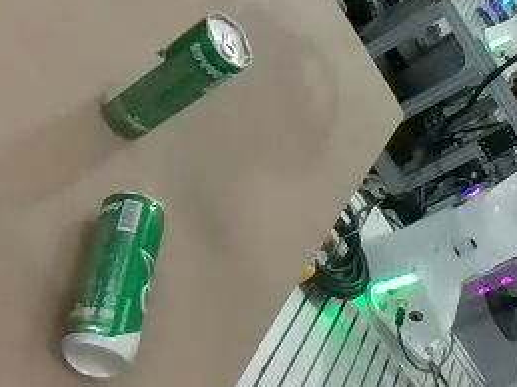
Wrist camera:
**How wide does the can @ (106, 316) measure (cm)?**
About 5 centimeters

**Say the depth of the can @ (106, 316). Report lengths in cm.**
About 50 centimeters

